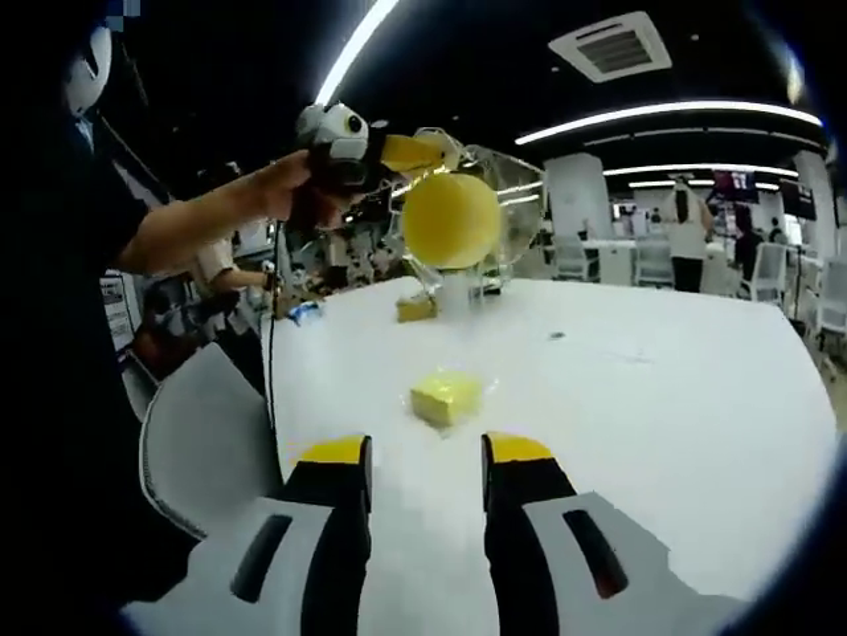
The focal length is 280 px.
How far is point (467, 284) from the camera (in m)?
0.94
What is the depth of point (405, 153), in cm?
20.1
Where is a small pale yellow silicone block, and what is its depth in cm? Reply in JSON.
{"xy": [446, 396], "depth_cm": 36.5}
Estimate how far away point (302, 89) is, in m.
1.85
